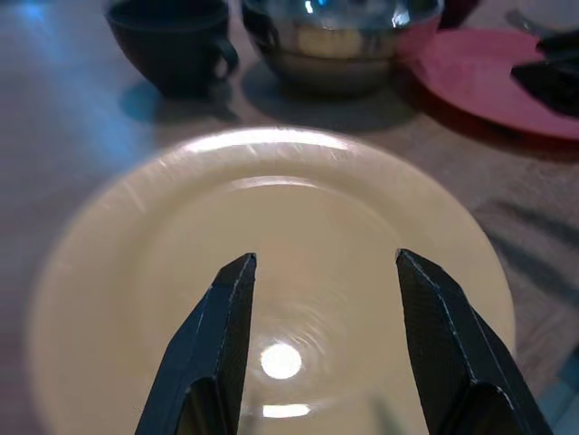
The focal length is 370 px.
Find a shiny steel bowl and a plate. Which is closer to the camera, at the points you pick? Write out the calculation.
Shiny steel bowl: at (338, 53), depth ≈ 26.8 cm
Plate: at (324, 206), depth ≈ 21.6 cm
Depths: 21.6 < 26.8
Answer: plate
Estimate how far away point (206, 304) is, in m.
0.08
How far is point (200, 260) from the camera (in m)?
0.19
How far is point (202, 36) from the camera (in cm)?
26.2
